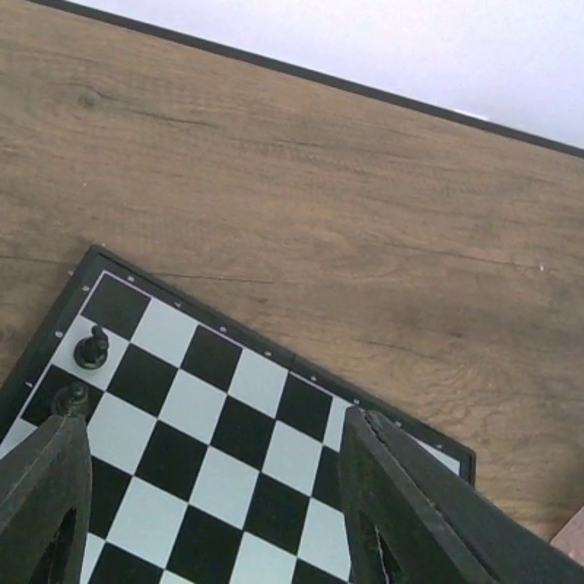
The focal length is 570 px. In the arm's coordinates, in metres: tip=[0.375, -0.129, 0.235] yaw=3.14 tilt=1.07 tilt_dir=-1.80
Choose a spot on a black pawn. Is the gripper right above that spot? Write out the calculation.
Black pawn: pixel (92, 349)
Spot straight below the gripper: (35, 557)
Offset right in the picture: about 0.010 m
Offset up in the picture: about 0.093 m
Picture right, in the arm's axes = (cos(yaw), sin(yaw)) = (cos(3.14), sin(3.14)) = (-1.000, 0.002)
Picture up, in the arm's axes = (-sin(yaw), cos(yaw)) = (-0.002, -1.000)
Move = offset right * picture right + offset up * picture up = 0.010 * (-1.000, 0.002) + 0.093 * (-0.002, -1.000) = (-0.010, -0.093) m
Goal = tip + move = (0.375, -0.129) + (-0.010, -0.093) = (0.365, -0.222) m
Length of the move = sqrt((-0.010)^2 + (-0.093)^2) = 0.094 m
Lined up (within 0.02 m)? 0.094 >= 0.02, so no
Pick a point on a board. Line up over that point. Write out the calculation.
Board: pixel (215, 427)
Spot straight below the gripper: (35, 557)
Offset right in the picture: about 0.084 m
Offset up in the picture: about 0.065 m
Picture right, in the arm's axes = (cos(yaw), sin(yaw)) = (cos(3.14), sin(3.14)) = (-1.000, 0.002)
Picture up, in the arm's axes = (-sin(yaw), cos(yaw)) = (-0.002, -1.000)
Move = offset right * picture right + offset up * picture up = 0.084 * (-1.000, 0.002) + 0.065 * (-0.002, -1.000) = (-0.084, -0.065) m
Goal = tip + move = (0.375, -0.129) + (-0.084, -0.065) = (0.291, -0.194) m
Length of the move = sqrt((-0.084)^2 + (-0.065)^2) = 0.106 m
Lined up to begin with (within 0.02 m)? 0.106 >= 0.02, so no
